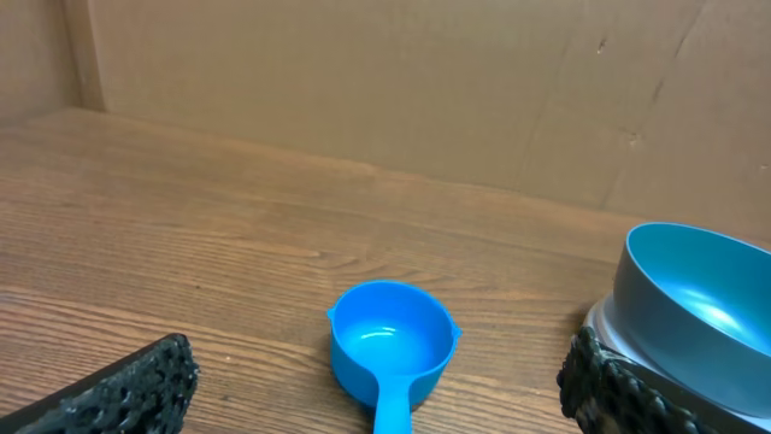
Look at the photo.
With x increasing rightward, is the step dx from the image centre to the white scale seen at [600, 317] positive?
yes
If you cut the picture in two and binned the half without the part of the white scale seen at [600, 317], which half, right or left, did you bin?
left
